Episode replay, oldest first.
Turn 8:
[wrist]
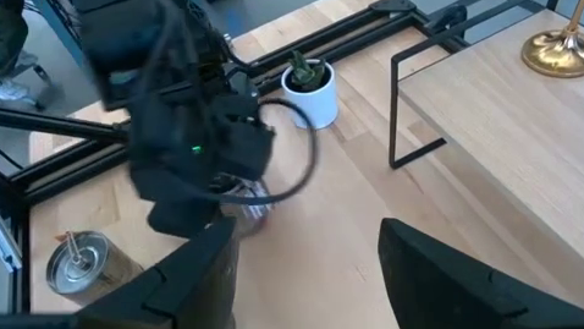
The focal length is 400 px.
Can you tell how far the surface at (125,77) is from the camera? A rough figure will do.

31 centimeters

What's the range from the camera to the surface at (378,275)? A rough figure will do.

45 centimeters

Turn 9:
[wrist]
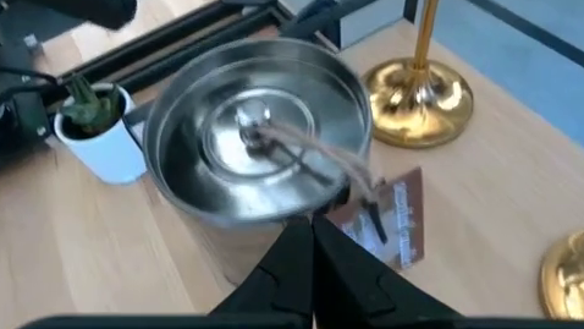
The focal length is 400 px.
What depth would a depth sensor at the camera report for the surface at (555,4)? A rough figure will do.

171 centimeters

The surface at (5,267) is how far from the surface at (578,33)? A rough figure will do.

197 centimeters

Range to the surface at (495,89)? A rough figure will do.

24 centimeters

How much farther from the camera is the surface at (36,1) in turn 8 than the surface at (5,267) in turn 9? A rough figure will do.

115 centimeters

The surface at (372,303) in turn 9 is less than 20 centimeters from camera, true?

Yes

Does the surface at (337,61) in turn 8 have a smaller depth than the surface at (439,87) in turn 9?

No

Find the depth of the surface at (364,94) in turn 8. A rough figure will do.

63 centimeters

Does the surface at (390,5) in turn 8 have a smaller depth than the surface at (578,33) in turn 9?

Yes

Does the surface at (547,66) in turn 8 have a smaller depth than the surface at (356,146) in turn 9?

No

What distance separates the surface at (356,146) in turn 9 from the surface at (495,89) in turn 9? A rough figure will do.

16 centimeters

